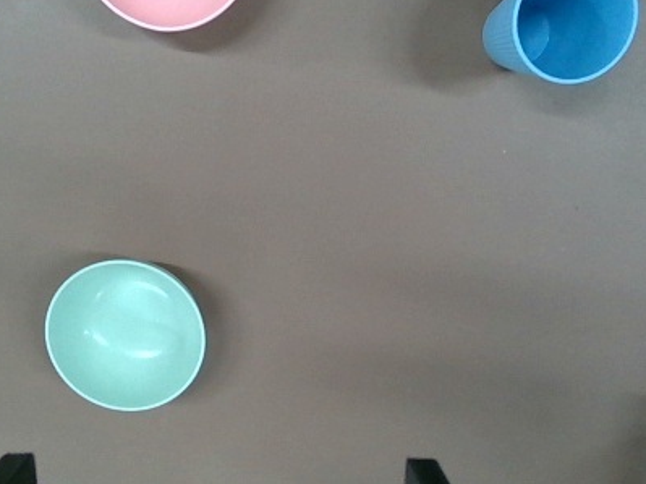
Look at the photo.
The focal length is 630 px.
Question: If the robot shifts sideways to the camera's left, does it go away from or toward the cup?
Answer: Away from.

Question: Would the green bowl located at (125, 331) get closer to the centre if the camera's view shifted right?
Answer: No.

Question: To grab the cup, should the gripper move toward the right or left side of the image?
Answer: Right.

